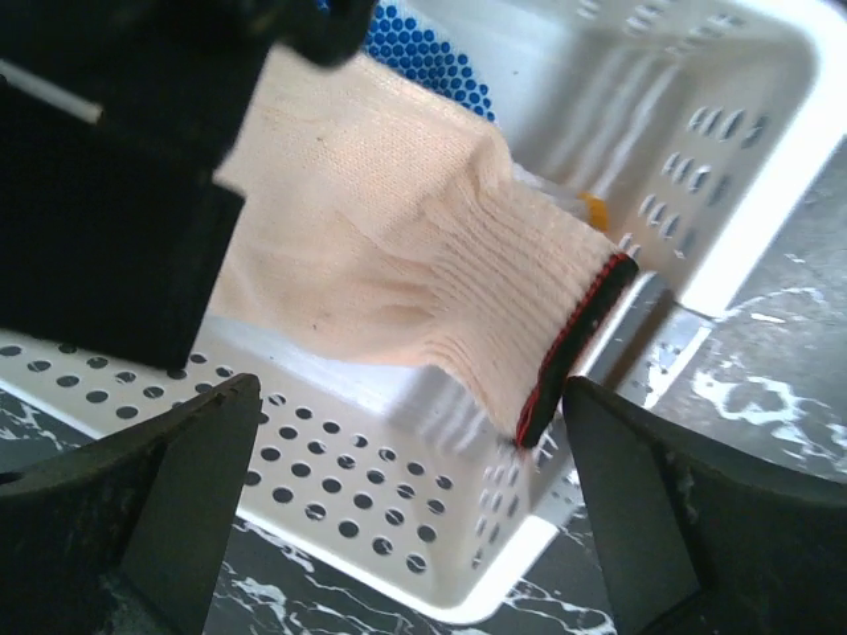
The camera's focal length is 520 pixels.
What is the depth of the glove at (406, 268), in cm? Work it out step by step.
Real size ≈ 8.8 cm
Edges: (366, 361), (474, 115)
Size in pixels = √((474 - 366)² + (361 - 115)²) = 269 px
Depth = focal length × real size / size in pixels = 520 × 8.8 / 269 = 17.0 cm
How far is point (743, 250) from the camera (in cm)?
11.8
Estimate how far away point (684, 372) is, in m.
0.22
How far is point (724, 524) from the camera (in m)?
0.07
